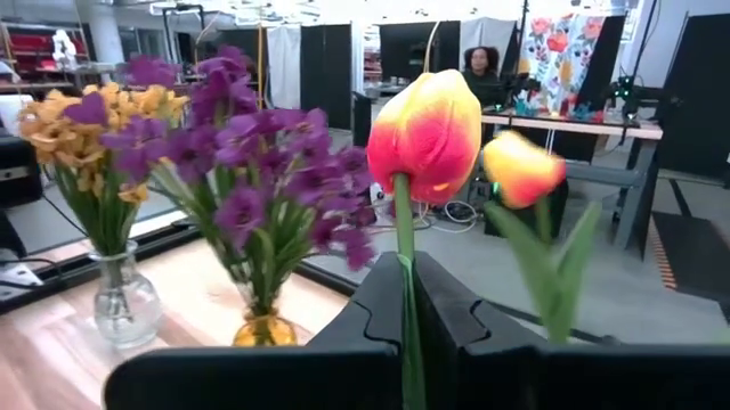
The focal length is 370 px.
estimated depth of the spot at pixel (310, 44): 4.78 m
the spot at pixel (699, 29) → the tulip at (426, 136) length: 4.84 m
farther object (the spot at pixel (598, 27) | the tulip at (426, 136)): the spot at pixel (598, 27)
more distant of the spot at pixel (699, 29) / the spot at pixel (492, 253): the spot at pixel (699, 29)
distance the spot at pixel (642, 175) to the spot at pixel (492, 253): 1.09 m
